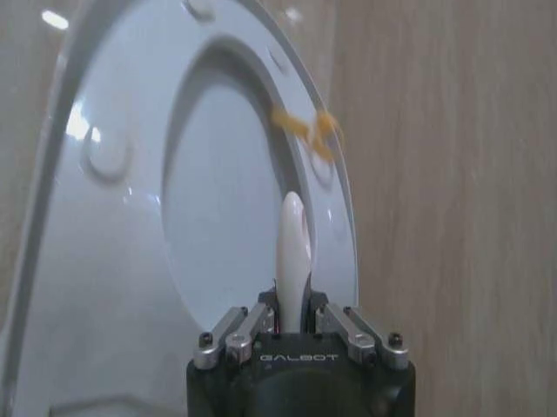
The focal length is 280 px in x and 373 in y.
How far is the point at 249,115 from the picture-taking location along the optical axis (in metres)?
0.444

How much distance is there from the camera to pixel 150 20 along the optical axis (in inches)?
13.14

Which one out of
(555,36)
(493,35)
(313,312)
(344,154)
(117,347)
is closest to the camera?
(313,312)

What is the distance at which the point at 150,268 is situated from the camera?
9.83 inches

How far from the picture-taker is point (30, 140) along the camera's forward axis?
1.536 feet

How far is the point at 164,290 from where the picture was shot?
0.255m

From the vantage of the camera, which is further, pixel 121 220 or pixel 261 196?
pixel 261 196

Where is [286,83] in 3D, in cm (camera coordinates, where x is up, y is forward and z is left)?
(15.6, 44.9, -1.2)

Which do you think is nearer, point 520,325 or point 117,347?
point 117,347

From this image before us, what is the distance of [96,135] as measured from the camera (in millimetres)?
245

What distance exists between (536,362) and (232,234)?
50.7 centimetres

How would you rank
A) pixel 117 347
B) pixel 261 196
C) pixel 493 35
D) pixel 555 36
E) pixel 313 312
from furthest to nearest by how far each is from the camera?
pixel 493 35, pixel 555 36, pixel 261 196, pixel 117 347, pixel 313 312

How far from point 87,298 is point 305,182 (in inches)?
11.16

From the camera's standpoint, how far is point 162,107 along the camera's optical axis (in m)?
0.308

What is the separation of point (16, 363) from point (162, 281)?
10.3 cm

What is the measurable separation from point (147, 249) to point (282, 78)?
29.6 centimetres

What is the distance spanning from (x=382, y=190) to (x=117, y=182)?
0.633 metres

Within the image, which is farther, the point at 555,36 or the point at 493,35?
the point at 493,35

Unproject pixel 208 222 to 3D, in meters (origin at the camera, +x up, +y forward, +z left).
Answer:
(-0.009, 0.381, 0.096)

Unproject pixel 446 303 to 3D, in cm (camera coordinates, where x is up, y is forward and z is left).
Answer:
(-13.6, 56.4, -33.9)

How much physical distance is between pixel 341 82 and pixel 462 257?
0.542 m

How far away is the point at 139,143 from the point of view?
0.893ft

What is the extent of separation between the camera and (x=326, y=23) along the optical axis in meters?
0.924
